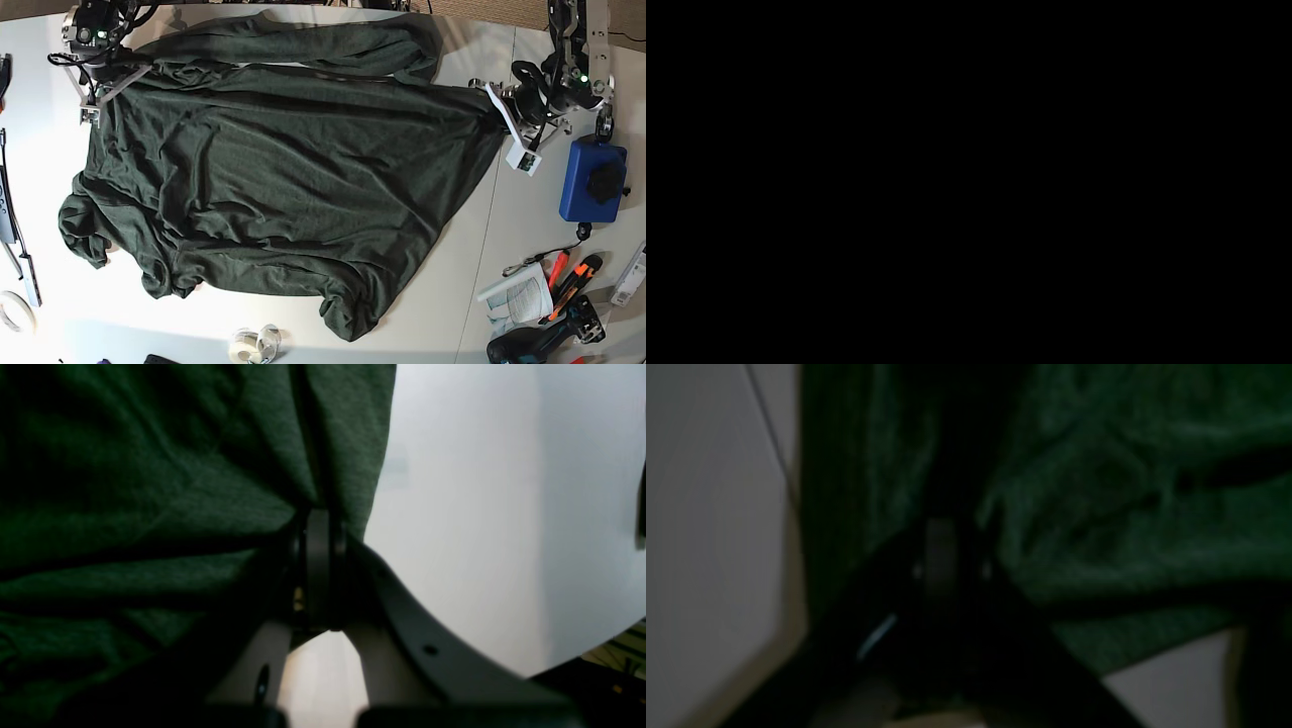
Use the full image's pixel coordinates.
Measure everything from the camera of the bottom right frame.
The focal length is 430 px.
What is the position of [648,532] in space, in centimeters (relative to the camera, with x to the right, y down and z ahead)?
(-8.1, -0.4, 10.3)

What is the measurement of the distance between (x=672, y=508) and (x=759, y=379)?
3.9 centimetres

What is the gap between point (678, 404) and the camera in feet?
0.339

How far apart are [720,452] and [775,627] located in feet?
0.153

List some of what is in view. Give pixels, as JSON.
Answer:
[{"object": "t-shirt", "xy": [1216, 459]}]

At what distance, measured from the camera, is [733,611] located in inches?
4.25

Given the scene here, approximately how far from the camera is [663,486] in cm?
10.3

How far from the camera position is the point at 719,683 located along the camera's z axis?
0.107 metres

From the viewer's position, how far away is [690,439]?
0.104 meters

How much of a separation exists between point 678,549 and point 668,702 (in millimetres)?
41

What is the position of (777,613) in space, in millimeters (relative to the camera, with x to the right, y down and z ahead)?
(-52, 18, 111)

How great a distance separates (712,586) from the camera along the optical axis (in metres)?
0.107

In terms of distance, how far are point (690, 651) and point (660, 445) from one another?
0.053 m

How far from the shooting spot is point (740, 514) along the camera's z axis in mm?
108

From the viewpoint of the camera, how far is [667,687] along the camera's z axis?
0.342 ft
